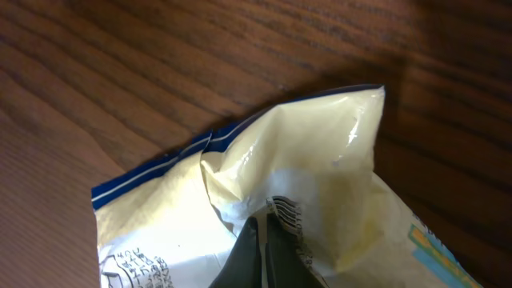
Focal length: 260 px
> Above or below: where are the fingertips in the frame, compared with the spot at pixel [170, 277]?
Above.
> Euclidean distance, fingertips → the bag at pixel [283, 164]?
~3.4 centimeters.
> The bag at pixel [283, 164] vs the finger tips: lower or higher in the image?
Higher.
